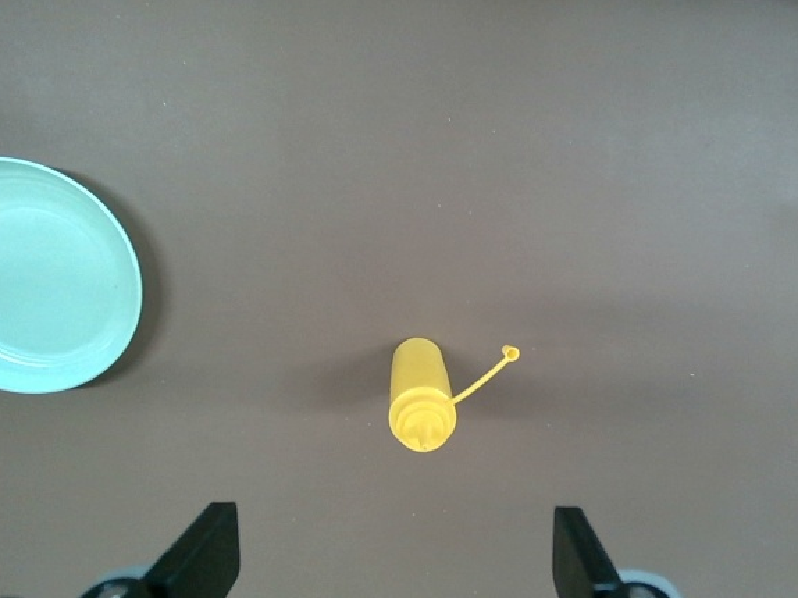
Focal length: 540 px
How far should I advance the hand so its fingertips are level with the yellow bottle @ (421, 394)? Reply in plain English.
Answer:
Measured along the approach axis, the fingertips are short of the yellow bottle @ (421, 394) by 8.3 inches.
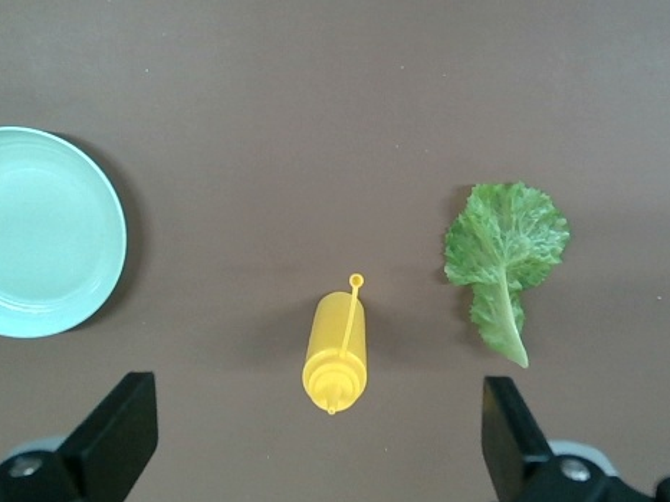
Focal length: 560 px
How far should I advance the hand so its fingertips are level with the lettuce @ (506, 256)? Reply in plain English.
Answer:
Measured along the approach axis, the fingertips are short of the lettuce @ (506, 256) by 14.0 inches.
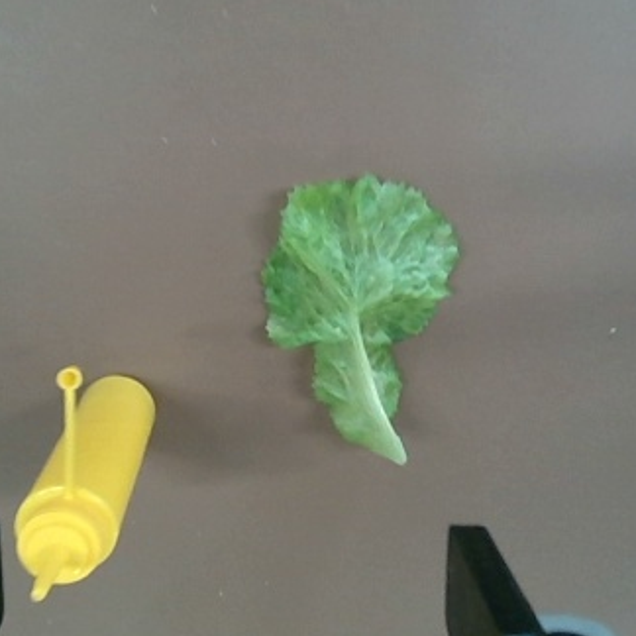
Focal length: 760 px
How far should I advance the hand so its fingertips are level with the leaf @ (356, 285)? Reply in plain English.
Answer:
Measured along the approach axis, the fingertips are short of the leaf @ (356, 285) by 11.4 inches.
